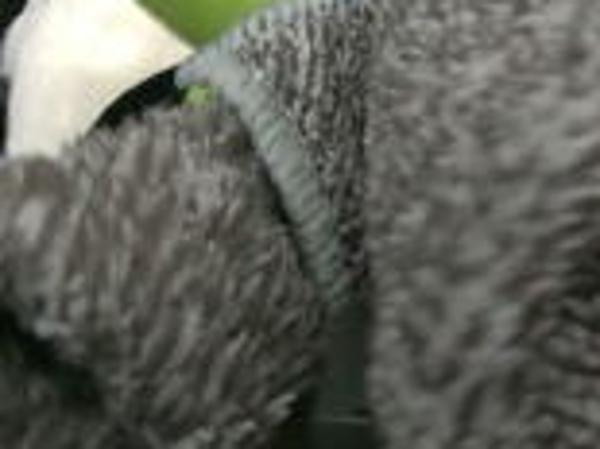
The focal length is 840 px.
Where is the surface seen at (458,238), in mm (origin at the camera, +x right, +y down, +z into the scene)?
(14, 1, 71)

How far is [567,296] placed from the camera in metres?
0.071

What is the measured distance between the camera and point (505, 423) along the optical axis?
0.222 feet

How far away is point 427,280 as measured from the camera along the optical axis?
72mm

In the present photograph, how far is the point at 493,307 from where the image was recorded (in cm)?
6.9

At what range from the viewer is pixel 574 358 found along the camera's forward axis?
0.229ft

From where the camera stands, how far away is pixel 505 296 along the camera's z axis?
0.225 ft

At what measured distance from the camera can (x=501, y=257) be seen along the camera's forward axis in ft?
0.226

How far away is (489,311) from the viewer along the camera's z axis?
6.9 cm

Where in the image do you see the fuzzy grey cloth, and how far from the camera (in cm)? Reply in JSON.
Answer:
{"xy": [532, 284], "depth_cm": 6.9}

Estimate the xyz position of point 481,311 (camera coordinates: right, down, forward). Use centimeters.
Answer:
(1.5, 0.7, 6.9)
